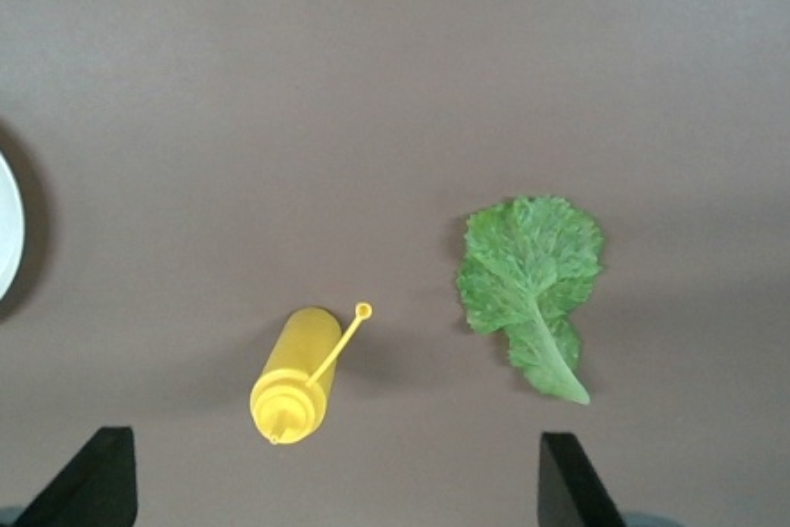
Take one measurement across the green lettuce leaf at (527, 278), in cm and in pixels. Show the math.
Real size ≈ 13.9 cm
Edge pixels: (520, 370), (535, 197)
Apparent size = sqrt((535 - 520)^2 + (370 - 197)^2) = 174 px
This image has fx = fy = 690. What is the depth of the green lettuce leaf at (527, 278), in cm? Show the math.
Distance = focal length * real size / apparent size = 690 * 13.9 / 174 = 55.1 cm
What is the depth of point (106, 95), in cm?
53.9
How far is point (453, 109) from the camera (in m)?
0.542
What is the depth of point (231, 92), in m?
0.540
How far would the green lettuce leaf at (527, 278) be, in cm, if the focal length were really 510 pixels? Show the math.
Distance = focal length * real size / apparent size = 510 * 13.9 / 174 = 40.7 cm
